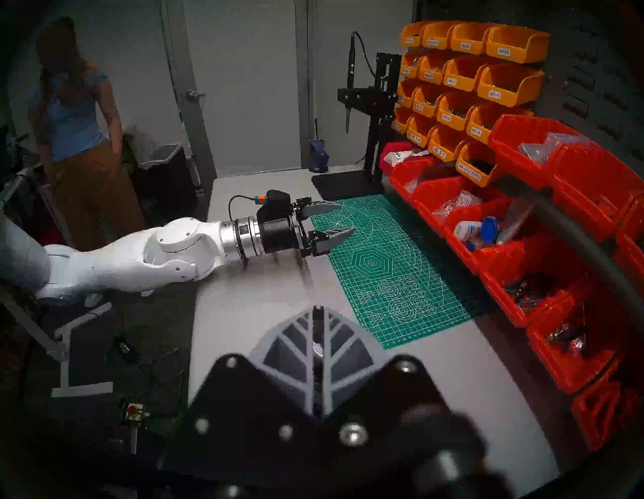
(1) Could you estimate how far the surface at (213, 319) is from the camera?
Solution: around 41.6 centimeters
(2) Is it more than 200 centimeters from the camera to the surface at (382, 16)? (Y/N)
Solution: N
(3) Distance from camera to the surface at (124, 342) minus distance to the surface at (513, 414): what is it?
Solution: around 94.2 centimeters
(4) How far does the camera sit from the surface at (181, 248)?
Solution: around 38.1 centimeters
